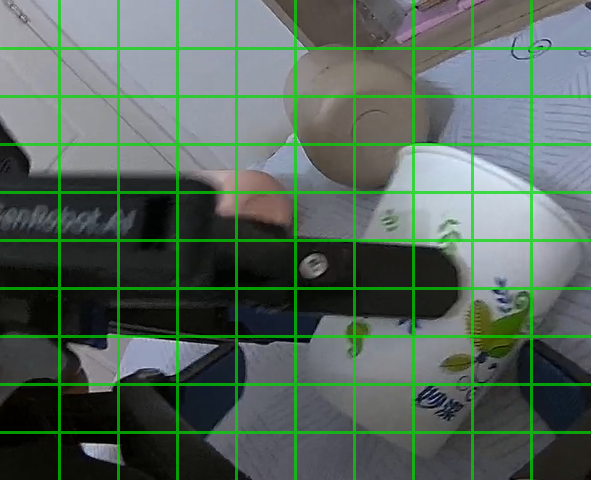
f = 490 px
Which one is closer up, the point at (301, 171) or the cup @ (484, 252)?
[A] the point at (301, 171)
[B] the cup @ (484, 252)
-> B
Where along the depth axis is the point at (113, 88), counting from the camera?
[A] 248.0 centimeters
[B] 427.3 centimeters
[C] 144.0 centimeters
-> C
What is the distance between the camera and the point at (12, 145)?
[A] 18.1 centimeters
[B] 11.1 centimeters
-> A
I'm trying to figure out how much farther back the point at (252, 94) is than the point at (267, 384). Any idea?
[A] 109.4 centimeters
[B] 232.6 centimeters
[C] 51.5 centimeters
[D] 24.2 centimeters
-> A
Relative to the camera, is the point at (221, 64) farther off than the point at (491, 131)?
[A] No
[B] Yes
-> B
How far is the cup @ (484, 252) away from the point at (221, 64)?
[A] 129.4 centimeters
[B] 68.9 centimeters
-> A
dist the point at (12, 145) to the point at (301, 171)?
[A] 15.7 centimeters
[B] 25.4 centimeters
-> B
